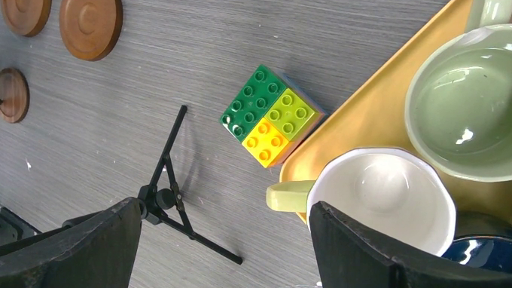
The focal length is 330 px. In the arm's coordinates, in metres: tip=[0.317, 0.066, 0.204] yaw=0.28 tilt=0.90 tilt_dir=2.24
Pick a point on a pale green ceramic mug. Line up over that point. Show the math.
Pale green ceramic mug: pixel (484, 103)
Going straight down, the gripper lands at: (287, 184)
Gap right in the picture: about 0.135 m
Gap up in the picture: about 0.061 m
Picture right, in the arm's axes = (cos(yaw), sin(yaw)) = (cos(0.28), sin(0.28)) = (0.961, 0.276)
Picture up, in the arm's axes = (-sin(yaw), cos(yaw)) = (-0.276, 0.961)
Move = gap right * picture right + gap up * picture up = 0.135 * (0.961, 0.276) + 0.061 * (-0.276, 0.961) = (0.113, 0.096) m
Target = tip + move = (0.317, 0.066) + (0.113, 0.096) = (0.430, 0.162) m
Distance to move = sqrt(0.113^2 + 0.096^2) = 0.148 m
Already lined up (within 0.02 m)? 0.148 >= 0.02, so no
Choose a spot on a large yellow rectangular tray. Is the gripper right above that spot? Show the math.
Large yellow rectangular tray: pixel (360, 126)
Going straight down, the gripper lands at: (287, 184)
Gap right in the picture: about 0.044 m
Gap up in the picture: about 0.047 m
Picture right, in the arm's axes = (cos(yaw), sin(yaw)) = (cos(0.28), sin(0.28)) = (0.961, 0.276)
Picture up, in the arm's axes = (-sin(yaw), cos(yaw)) = (-0.276, 0.961)
Move = gap right * picture right + gap up * picture up = 0.044 * (0.961, 0.276) + 0.047 * (-0.276, 0.961) = (0.029, 0.057) m
Target = tip + move = (0.317, 0.066) + (0.029, 0.057) = (0.346, 0.123) m
Distance to move = sqrt(0.029^2 + 0.057^2) = 0.064 m
Lined up (within 0.02 m)? 0.064 >= 0.02, so no
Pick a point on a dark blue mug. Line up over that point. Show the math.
Dark blue mug: pixel (499, 255)
Going straight down, the gripper lands at: (287, 184)
Gap right in the picture: about 0.151 m
Gap up in the picture: about -0.058 m
Picture right, in the arm's axes = (cos(yaw), sin(yaw)) = (cos(0.28), sin(0.28)) = (0.961, 0.276)
Picture up, in the arm's axes = (-sin(yaw), cos(yaw)) = (-0.276, 0.961)
Move = gap right * picture right + gap up * picture up = 0.151 * (0.961, 0.276) + (-0.058) * (-0.276, 0.961) = (0.161, -0.014) m
Target = tip + move = (0.317, 0.066) + (0.161, -0.014) = (0.478, 0.052) m
Distance to move = sqrt(0.161^2 + (-0.014)^2) = 0.162 m
Already lined up (within 0.02 m)? 0.162 >= 0.02, so no
